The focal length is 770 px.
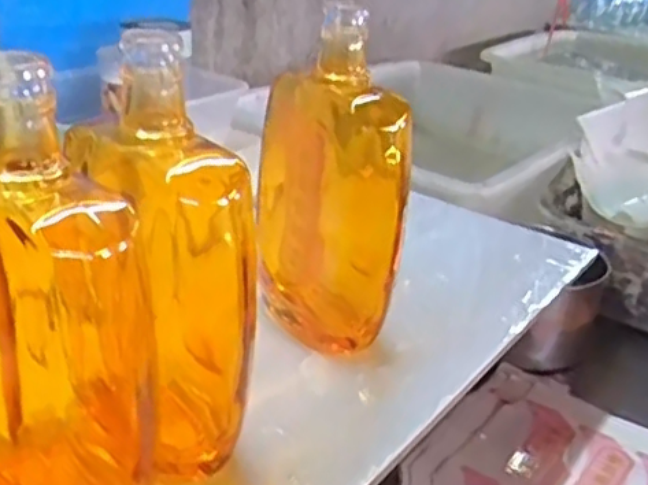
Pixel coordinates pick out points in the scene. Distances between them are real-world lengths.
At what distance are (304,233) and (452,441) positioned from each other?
0.233 m

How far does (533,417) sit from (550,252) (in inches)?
5.24

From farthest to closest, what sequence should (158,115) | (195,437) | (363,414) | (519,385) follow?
1. (519,385)
2. (363,414)
3. (195,437)
4. (158,115)

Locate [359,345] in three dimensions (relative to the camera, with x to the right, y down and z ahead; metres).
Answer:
(0.021, 0.061, 0.461)

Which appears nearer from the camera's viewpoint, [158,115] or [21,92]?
[21,92]

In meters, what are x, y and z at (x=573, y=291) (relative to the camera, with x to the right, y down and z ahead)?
(0.213, 0.041, 0.665)

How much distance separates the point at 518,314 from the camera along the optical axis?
0.543 metres

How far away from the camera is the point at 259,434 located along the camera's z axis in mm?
396

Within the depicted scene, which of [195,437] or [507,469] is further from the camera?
[507,469]

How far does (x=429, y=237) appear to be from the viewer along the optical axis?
24.40 inches

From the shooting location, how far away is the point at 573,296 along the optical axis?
2.197ft

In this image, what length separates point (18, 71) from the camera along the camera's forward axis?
0.839 feet

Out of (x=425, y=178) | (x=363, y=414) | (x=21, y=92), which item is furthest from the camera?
(x=425, y=178)

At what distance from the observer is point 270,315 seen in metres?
0.493

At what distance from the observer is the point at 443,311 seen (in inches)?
20.99

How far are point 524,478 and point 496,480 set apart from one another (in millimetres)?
22

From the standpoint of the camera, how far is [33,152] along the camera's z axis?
26.6cm

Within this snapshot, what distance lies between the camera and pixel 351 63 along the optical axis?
42.3cm

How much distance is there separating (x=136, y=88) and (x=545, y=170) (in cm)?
68.6

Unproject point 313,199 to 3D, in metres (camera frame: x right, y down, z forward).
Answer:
(-0.006, -0.025, 0.445)

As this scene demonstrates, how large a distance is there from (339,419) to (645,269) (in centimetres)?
43.9

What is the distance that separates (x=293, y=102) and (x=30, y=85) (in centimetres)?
19.1
